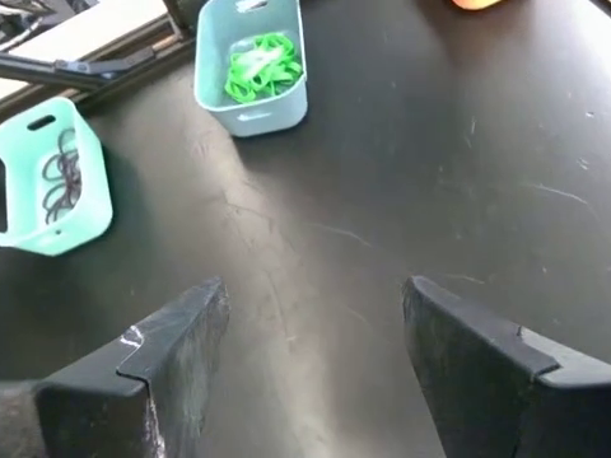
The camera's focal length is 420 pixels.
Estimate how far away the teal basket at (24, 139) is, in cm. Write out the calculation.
True size ≈ 16.4 cm
Edge pixels: (49, 99), (51, 255)
Size in pixels = √((51 - 49)² + (255 - 99)²) = 156 px
Distance = focal length · true size / size in pixels = 420 · 16.4 / 156 = 44.2 cm
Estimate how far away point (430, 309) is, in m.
0.088
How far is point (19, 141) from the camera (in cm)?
44.6
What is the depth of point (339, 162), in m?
0.388
